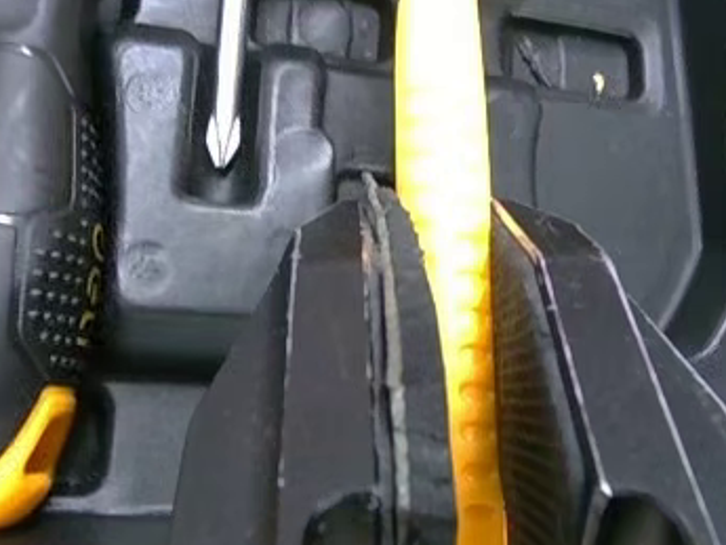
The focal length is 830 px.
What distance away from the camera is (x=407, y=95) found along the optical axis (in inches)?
4.21

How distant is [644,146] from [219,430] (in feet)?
0.397

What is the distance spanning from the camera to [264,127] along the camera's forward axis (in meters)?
0.130

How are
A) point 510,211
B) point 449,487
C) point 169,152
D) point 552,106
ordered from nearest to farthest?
1. point 449,487
2. point 510,211
3. point 169,152
4. point 552,106

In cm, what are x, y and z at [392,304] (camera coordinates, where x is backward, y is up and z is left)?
(-6.9, -0.3, -0.2)

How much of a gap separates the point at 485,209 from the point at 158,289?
1.90 inches

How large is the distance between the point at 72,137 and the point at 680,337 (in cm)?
10.7

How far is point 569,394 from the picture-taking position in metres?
0.063

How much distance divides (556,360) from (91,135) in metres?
0.082

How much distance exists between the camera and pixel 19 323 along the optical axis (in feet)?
0.357

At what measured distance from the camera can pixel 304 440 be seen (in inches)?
2.30

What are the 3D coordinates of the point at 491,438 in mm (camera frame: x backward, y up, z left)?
(-84, -17, -13)

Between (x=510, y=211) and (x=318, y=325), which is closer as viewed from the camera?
(x=318, y=325)

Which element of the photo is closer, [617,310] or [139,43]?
[617,310]

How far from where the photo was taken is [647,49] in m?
0.162

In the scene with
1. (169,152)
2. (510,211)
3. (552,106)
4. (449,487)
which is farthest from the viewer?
(552,106)

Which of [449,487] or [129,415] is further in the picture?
[129,415]

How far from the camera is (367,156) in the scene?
133 millimetres

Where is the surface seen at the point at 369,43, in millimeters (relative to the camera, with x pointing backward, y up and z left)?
(-145, 41, -1)

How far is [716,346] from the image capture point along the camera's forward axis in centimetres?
14.1

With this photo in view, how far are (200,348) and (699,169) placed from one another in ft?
0.330

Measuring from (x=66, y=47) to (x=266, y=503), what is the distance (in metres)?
0.088

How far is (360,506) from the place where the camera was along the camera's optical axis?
5.5 cm
